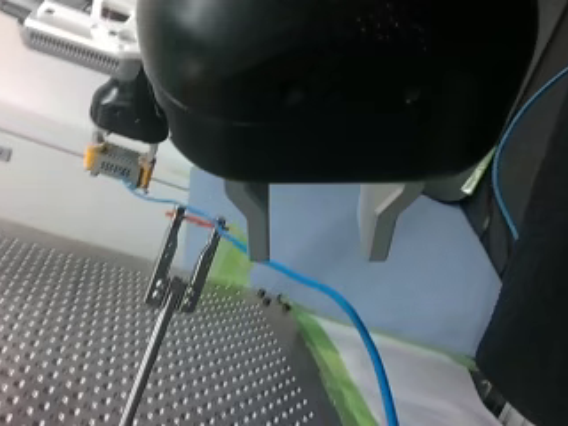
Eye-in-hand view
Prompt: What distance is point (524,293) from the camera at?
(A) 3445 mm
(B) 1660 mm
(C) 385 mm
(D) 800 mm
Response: D

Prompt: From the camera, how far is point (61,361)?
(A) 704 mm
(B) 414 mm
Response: B

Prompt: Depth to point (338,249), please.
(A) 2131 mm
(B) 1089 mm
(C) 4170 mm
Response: B

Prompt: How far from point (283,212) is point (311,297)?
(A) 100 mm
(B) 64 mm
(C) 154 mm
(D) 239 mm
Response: D

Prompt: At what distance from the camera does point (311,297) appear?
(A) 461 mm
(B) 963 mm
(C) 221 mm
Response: B

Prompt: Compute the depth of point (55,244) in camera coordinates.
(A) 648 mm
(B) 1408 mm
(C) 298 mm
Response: A

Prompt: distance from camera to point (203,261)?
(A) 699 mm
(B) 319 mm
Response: B

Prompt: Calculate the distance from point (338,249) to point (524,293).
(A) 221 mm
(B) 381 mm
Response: B

